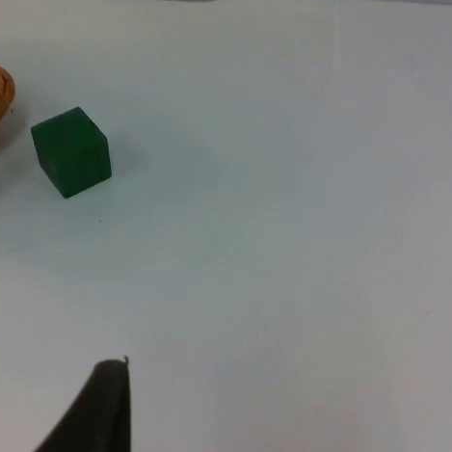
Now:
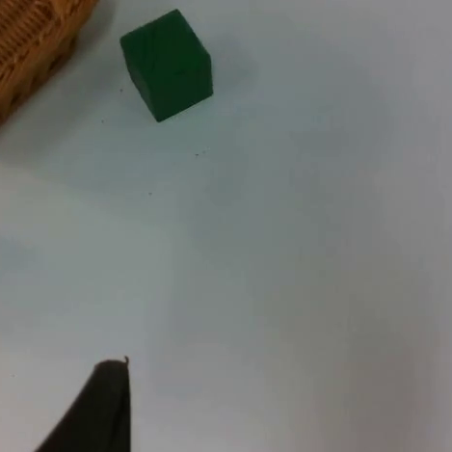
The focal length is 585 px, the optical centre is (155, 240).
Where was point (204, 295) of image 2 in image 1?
[113, 335]
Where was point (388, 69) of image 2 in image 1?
[252, 154]
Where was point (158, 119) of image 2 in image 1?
[65, 196]
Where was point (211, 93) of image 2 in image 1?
[110, 175]
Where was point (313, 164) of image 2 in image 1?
[200, 224]
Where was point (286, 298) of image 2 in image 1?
[187, 330]
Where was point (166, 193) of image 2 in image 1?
[75, 253]
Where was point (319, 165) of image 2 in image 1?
[205, 224]
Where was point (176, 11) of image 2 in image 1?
[78, 107]
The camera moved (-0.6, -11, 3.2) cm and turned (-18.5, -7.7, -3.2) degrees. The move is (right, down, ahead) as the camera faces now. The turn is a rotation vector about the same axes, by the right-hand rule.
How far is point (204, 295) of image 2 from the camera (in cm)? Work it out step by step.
In image 1: (113, 335)
Lens distortion: small
Without the rotation = (113, 335) rotated by (18.5, 7.7, 3.2) degrees = (192, 144)
Shift in y = 144 - 295 = -151 px
Pixels from centre = 144 - 240 = -96 px
Depth = (focal length * move down - pixels from centre * move ahead) / shift = (585 * (-11) - (-96) * 3.2) / (-151) = (-6435 - (-307.2)) / (-151) = -6127.8 / (-151) = 40.6 cm
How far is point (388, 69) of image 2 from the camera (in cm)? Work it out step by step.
In image 1: (252, 154)
Lens distortion: small
Without the rotation = (252, 154) rotated by (18.5, 7.7, 3.2) degrees = (363, -54)
Shift in y = -54 - 69 = -123 px
Pixels from centre = -54 - 240 = -294 px
Depth = (focal length * move down - pixels from centre * move ahead) / shift = (585 * (-11) - (-294) * 3.2) / (-123) = (-6435 - (-940.8)) / (-123) = -5494.2 / (-123) = 44.7 cm
